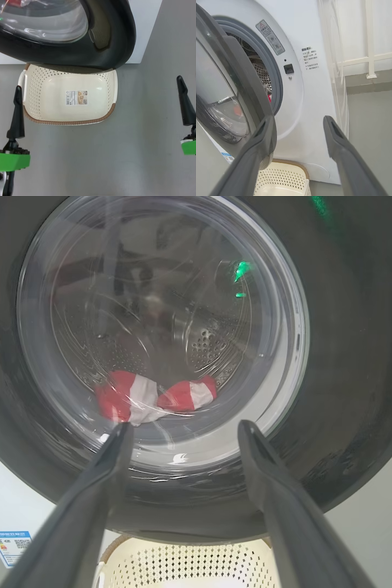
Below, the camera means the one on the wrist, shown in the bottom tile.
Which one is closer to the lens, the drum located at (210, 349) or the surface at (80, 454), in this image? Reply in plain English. Of the two, the drum located at (210, 349) and the surface at (80, 454), the one nearest the camera is the surface at (80, 454).
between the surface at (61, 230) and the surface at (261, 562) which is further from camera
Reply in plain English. Looking at the surface at (61, 230) and the surface at (261, 562), the one further back is the surface at (261, 562).
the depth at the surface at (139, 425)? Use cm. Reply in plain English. The depth of the surface at (139, 425) is 41.4 cm.
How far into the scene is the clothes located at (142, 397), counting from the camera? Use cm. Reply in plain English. The clothes located at (142, 397) sits 46.4 cm from the camera.
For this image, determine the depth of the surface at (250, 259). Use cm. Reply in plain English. The distance from the camera to the surface at (250, 259) is 32.1 cm.
